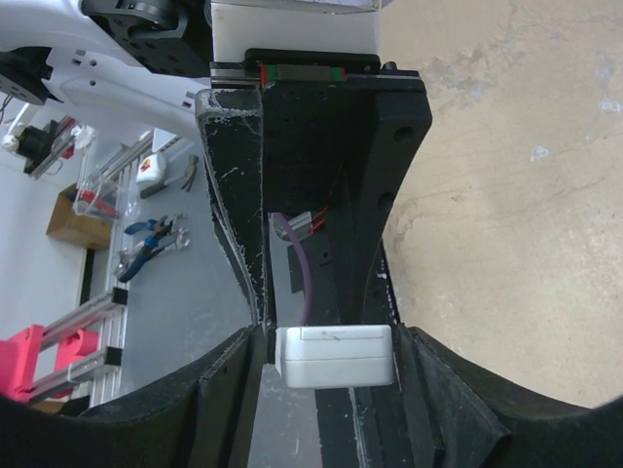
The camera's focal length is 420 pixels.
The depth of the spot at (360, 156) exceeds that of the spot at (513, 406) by 10.6 centimetres.
